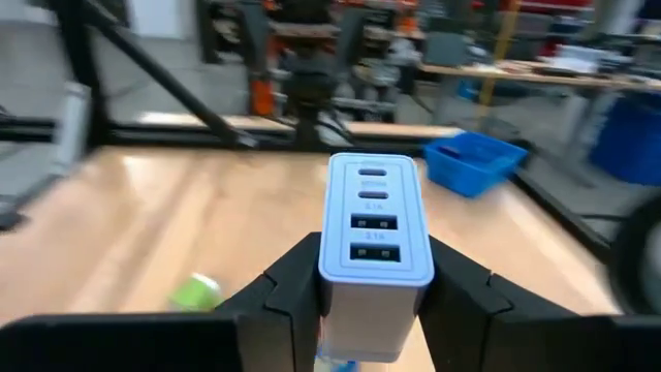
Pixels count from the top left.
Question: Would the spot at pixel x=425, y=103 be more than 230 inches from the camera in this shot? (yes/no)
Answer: no

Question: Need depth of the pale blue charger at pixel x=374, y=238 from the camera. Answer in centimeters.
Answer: 8.8 centimeters

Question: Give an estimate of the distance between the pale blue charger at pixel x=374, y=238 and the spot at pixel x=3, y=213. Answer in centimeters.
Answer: 50.5 centimeters

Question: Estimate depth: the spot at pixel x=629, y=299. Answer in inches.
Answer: 9.4 inches

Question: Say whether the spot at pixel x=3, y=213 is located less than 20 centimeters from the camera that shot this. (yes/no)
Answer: no

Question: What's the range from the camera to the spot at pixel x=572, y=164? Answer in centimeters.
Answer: 276.6 centimeters

